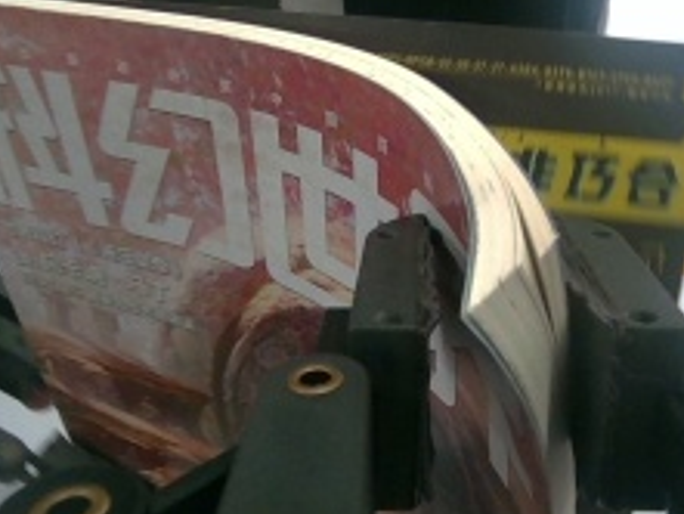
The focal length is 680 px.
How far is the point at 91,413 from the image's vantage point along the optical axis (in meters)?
0.24

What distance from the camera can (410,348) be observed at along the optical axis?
0.07 metres

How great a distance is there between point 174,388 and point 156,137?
8.1 centimetres

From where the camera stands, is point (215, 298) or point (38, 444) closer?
point (215, 298)

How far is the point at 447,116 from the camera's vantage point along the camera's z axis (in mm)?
98

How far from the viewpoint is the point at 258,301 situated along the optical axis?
18.0cm

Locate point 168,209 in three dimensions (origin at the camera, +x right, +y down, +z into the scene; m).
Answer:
(-0.043, -0.012, 0.178)

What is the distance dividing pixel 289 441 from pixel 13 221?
0.17 metres

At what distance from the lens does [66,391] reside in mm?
239

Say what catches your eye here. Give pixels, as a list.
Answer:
- black-and-yellow magazine (611, 153)

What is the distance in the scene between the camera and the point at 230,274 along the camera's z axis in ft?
0.59

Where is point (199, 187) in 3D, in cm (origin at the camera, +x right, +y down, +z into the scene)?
(-3.4, -1.7, 17.0)

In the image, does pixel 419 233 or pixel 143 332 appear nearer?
pixel 419 233

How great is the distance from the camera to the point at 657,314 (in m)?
0.07

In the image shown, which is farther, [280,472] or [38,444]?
[38,444]

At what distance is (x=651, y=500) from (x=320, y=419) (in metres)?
0.04

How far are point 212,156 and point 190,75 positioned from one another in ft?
0.07

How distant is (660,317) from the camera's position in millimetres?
70
